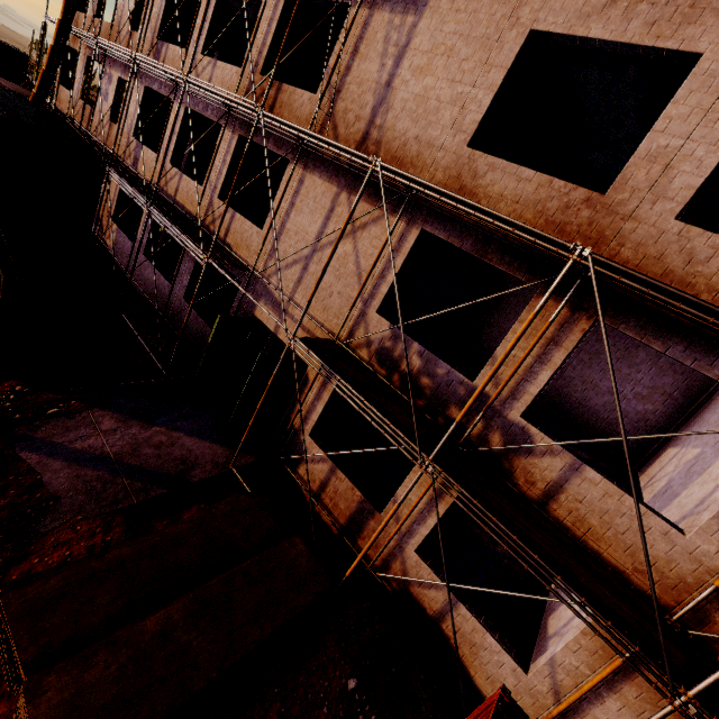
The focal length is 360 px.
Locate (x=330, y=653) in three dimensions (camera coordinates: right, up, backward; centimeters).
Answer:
(-55, -559, -684)

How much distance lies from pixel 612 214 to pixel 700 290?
1.79 meters

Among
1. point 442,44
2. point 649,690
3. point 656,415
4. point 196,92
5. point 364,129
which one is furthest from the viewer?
point 196,92

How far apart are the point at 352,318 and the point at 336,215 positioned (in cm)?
283

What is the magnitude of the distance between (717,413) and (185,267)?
1754 centimetres

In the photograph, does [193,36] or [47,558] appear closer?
[47,558]

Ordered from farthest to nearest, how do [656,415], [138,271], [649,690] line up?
[138,271] → [656,415] → [649,690]

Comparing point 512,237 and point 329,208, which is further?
point 329,208

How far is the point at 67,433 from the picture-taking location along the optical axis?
326 inches

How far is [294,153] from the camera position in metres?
10.4

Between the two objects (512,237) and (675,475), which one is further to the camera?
(675,475)

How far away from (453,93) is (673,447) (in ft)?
38.0

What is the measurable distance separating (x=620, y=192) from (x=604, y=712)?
887cm

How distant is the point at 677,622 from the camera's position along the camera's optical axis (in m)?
5.45

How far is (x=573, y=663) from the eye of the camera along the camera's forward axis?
6438mm

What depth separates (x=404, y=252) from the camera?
8.38 meters

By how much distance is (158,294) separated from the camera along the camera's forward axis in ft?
49.3

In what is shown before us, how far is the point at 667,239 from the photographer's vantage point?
224 inches

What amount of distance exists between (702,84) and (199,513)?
11402mm

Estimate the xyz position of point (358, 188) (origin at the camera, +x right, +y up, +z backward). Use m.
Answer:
(-0.01, 4.35, -9.13)

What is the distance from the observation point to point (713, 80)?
5.38 meters

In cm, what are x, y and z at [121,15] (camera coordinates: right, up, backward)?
(-1126, 1631, -1703)

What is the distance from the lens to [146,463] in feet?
27.8
